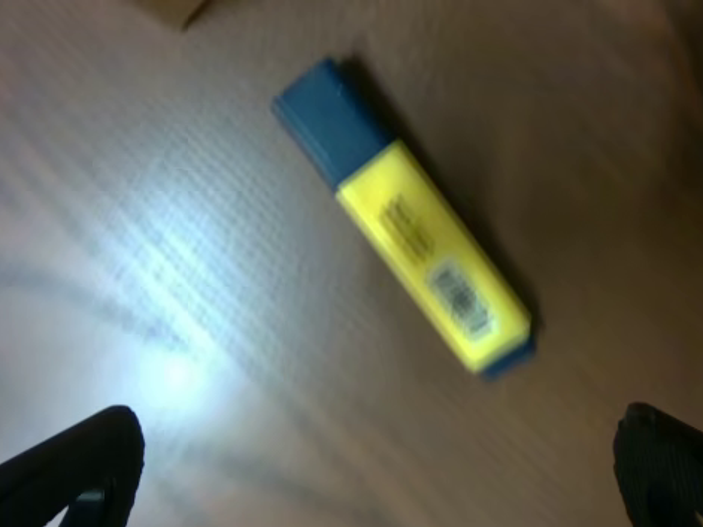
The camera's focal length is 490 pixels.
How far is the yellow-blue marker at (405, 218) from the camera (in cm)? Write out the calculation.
Real size ≈ 11.8 cm
Edges: (300, 77), (513, 362)
Size in the image = √((513 − 300)² + (362 − 77)²) = 356 px
Distance from the camera = focal length × real size / size in the image = 490 × 11.8 / 356 = 16.2 cm
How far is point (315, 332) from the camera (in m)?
0.18
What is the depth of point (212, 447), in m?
0.19
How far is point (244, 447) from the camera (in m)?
0.19
